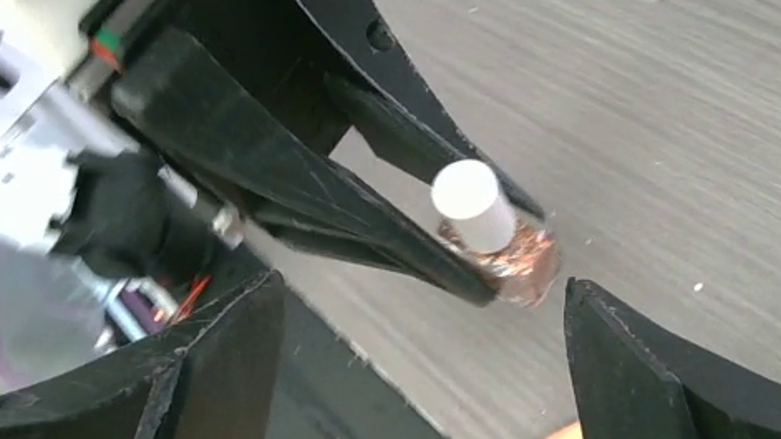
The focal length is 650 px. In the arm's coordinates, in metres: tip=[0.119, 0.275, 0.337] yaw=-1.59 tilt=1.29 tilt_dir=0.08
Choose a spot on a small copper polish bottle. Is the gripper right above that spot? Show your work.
Small copper polish bottle: at (498, 239)
Going straight down, the gripper lands at: (584, 422)
Gap right in the picture ≈ 0.014 m (measured parallel to the ground, though from here the point appears left of the landing spot)
Gap up in the picture ≈ 0.019 m
Picture right, in the arm's axes = (cos(yaw), sin(yaw)) = (cos(-1.59), sin(-1.59)) = (-0.019, -1.000)
Picture up, in the arm's axes = (-sin(yaw), cos(yaw)) = (1.000, -0.019)
Move = gap right × picture right + gap up × picture up = 0.014 × (-0.019, -1.000) + 0.019 × (1.000, -0.019) = (0.019, -0.014) m
New position = tip + move = (0.119, 0.275) + (0.019, -0.014) = (0.138, 0.261) m
Length of the move = √(0.019² + (-0.014)²) = 0.024 m
Lined up (within 0.02 m)? 0.024 ≥ 0.02, so no
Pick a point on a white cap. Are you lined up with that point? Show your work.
White cap: at (471, 202)
Going straight down, the gripper lands at: (584, 422)
Gap right in the picture ≈ 0.012 m (measured parallel to the ground, though from here the point appears left of the landing spot)
Gap up in the picture ≈ 0.022 m
Picture right, in the arm's axes = (cos(yaw), sin(yaw)) = (cos(-1.59), sin(-1.59)) = (-0.019, -1.000)
Picture up, in the arm's axes = (-sin(yaw), cos(yaw)) = (1.000, -0.019)
Move = gap right × picture right + gap up × picture up = 0.012 × (-0.019, -1.000) + 0.022 × (1.000, -0.019) = (0.022, -0.012) m
New position = tip + move = (0.119, 0.275) + (0.022, -0.012) = (0.141, 0.263) m
Length of the move = √(0.022² + (-0.012)²) = 0.025 m
Lined up (within 0.02 m)? 0.025 ≥ 0.02, so no
